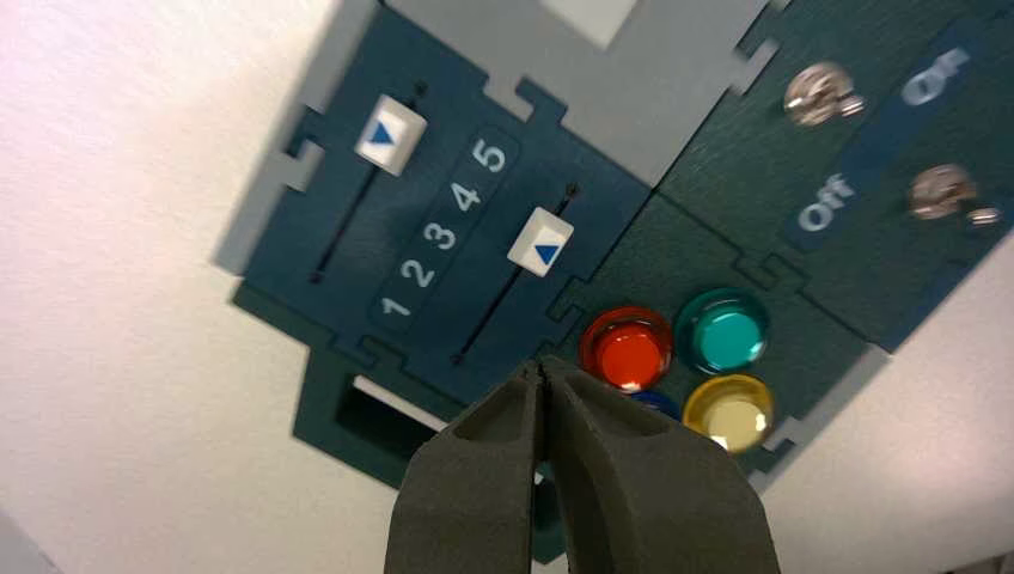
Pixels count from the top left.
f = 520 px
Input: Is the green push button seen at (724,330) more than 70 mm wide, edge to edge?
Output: Nope
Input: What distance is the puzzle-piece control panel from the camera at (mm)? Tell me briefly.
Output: It's 167 mm away.
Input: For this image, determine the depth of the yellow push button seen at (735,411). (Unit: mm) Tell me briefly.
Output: 182 mm or so.
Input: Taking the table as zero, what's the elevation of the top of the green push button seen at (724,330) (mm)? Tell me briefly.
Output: It reaches 97 mm.
